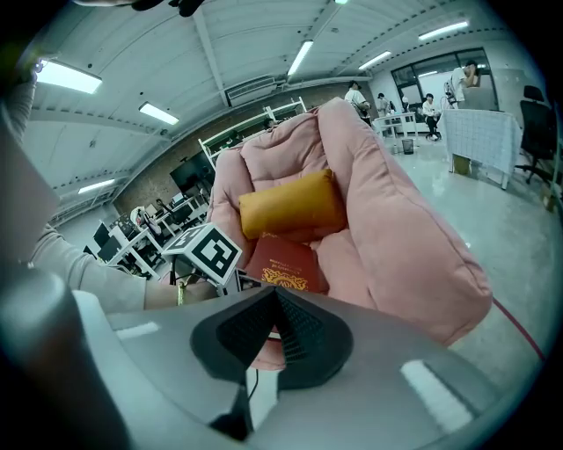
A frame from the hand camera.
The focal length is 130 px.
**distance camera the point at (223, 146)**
around 123.9 in

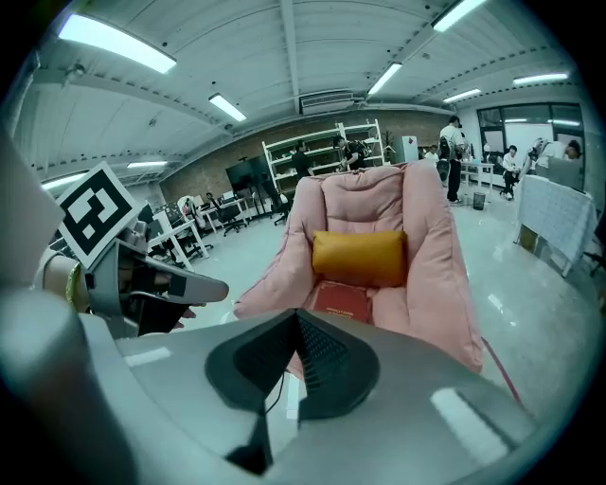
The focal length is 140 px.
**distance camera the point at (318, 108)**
around 116.4 in

